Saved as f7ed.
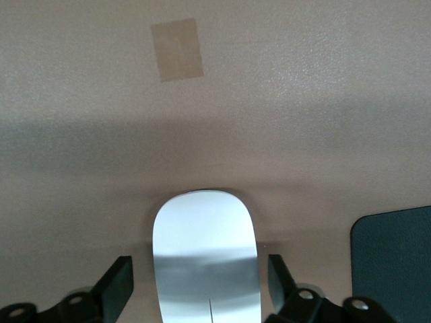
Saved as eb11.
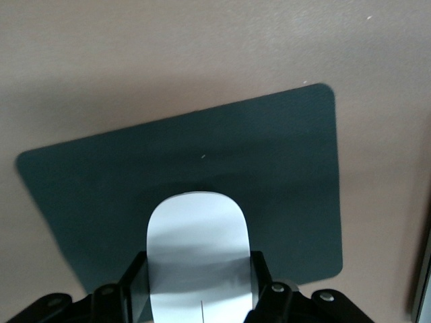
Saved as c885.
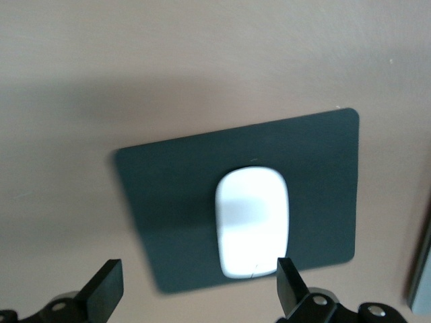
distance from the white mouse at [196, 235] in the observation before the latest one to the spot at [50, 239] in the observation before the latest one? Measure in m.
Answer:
approximately 0.114 m
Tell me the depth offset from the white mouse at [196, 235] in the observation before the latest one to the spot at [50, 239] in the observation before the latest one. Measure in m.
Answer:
approximately 0.033 m
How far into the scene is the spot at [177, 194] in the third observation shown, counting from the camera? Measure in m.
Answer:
approximately 0.229 m
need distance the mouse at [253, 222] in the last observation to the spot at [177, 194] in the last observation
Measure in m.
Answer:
approximately 0.070 m
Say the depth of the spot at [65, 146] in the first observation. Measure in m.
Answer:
approximately 0.148 m
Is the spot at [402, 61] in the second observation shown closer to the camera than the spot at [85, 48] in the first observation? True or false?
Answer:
false
